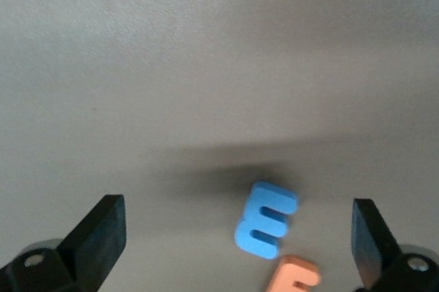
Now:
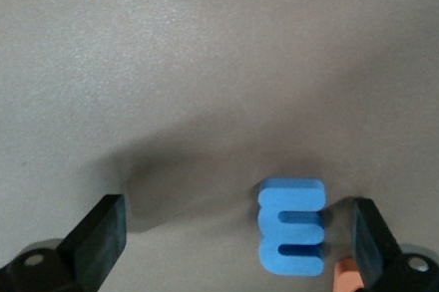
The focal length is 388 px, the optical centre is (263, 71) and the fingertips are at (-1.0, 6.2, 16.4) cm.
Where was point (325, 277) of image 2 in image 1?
[272, 263]
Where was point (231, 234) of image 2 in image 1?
[221, 207]
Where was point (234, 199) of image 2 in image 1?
[232, 186]
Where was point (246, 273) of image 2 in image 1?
[221, 241]
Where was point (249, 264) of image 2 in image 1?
[226, 236]
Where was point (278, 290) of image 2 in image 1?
[238, 262]
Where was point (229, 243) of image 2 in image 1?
[217, 214]
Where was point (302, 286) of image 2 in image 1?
[255, 264]
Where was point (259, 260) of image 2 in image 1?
[234, 235]
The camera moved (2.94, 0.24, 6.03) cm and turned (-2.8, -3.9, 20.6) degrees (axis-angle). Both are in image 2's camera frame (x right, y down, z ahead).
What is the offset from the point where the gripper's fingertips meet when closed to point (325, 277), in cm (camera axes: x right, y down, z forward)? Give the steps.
Same point in image 1: (272, 263)
Lens distortion: small
Corrected for the turn = (272, 263) rotated by (2.8, 3.9, -20.6) degrees = (360, 222)
Shift in y = 222 - 277 = -55 px
Pixels from centre = 222 - 71 = 151 px
Depth = (focal length * move down - pixels from centre * move ahead) / shift = (388 * 0.24 - 151 * 6.03) / (-55) = (93.12 - 910.53) / (-55) = -817.41 / (-55) = 14.9 cm
Right of the camera = (x - centre x) * depth / focal length = (325 - 263) * 14.9 / 388 = 2.4 cm
Down from the camera = (y - centre y) * depth / focal length = (277 - 71) * 14.9 / 388 = 7.9 cm
From the fingertips = (right, down, depth) - fingertips = (2.4, 7.9, 14.9) - (-1.0, 6.2, 16.4) = (3.4, 1.7, -1.5) cm
Would closing now pinch that exact spot? maybe
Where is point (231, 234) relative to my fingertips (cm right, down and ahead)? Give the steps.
Same point in image 1: (221, 207)
Lens distortion: small
Corrected for the turn = (221, 207) rotated by (2.8, 3.9, -20.6) degrees = (294, 188)
Shift in x = 294 - 231 = 63 px
Pixels from centre = 294 - 263 = 31 px
Depth = (focal length * move right - pixels from centre * move ahead) / shift = (388 * 2.94 - 31 * 6.03) / 63 = (1140.72 - 186.93) / 63 = 953.79 / 63 = 15.1 cm
Right of the camera = (x - centre x) * depth / focal length = (231 - 263) * 15.1 / 388 = -1.2 cm
Down from the camera = (y - centre y) * depth / focal length = (234 - 71) * 15.1 / 388 = 6.3 cm
From the fingertips = (right, down, depth) - fingertips = (-1.2, 6.3, 15.1) - (-1.0, 6.2, 16.4) = (-0.2, 0.1, -1.3) cm
Would closing now pinch that exact spot? yes
